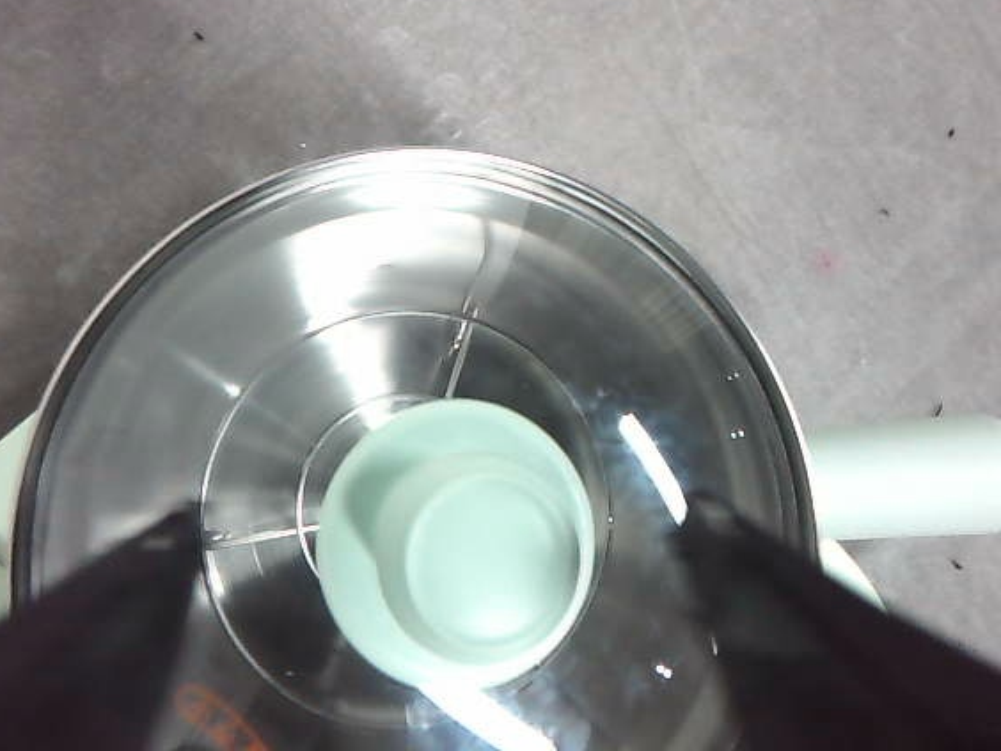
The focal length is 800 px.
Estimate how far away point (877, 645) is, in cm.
7.8
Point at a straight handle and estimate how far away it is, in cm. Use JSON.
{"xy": [913, 474], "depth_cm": 20.3}
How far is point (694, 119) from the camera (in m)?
0.34
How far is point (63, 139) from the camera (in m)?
0.30
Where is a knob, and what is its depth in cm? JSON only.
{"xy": [455, 540], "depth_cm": 11.7}
